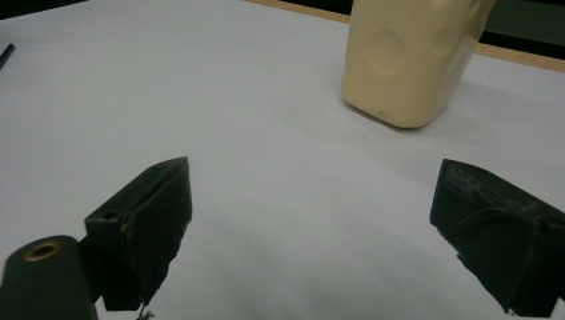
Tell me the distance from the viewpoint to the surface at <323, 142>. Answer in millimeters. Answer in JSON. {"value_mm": 240}
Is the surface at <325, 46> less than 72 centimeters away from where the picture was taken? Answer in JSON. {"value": true}
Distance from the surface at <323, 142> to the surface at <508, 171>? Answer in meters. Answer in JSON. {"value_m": 0.138}
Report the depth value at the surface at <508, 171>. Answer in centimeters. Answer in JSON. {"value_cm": 21.3}
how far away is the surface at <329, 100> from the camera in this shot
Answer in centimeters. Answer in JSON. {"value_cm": 28.5}
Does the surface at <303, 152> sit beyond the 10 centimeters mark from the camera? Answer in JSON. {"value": true}
